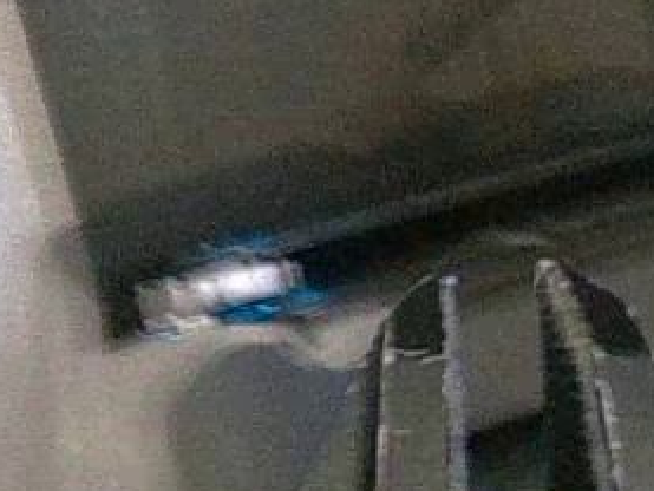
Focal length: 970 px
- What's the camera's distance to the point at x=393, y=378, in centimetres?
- It's 8.9 cm away.
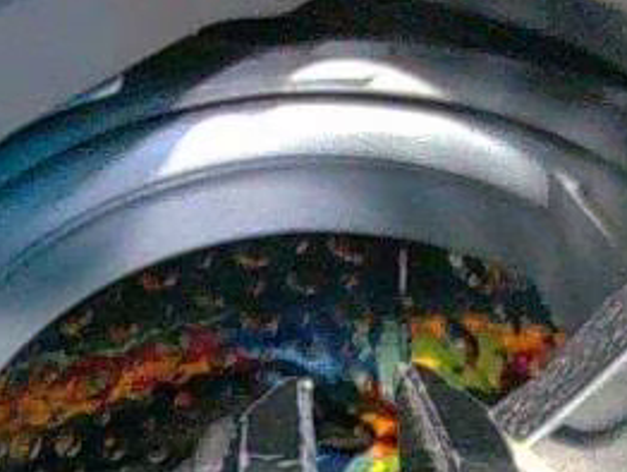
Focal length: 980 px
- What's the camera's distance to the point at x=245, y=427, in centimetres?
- It's 9.4 cm away.
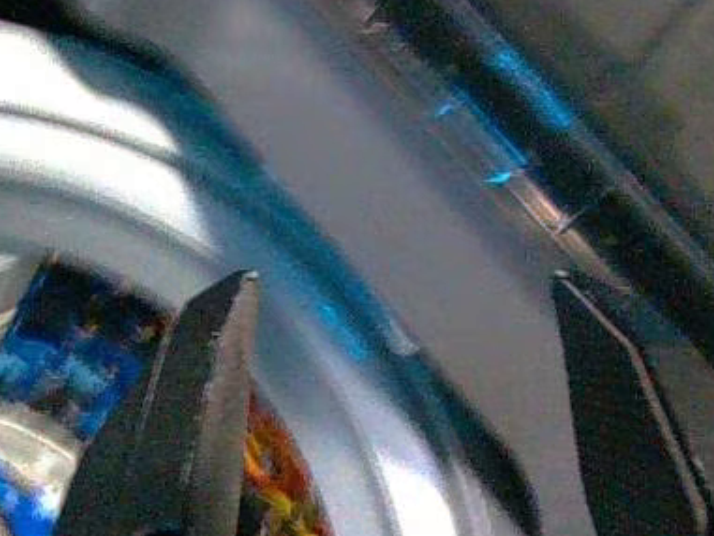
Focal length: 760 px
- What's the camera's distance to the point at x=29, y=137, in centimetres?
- It's 31.5 cm away.
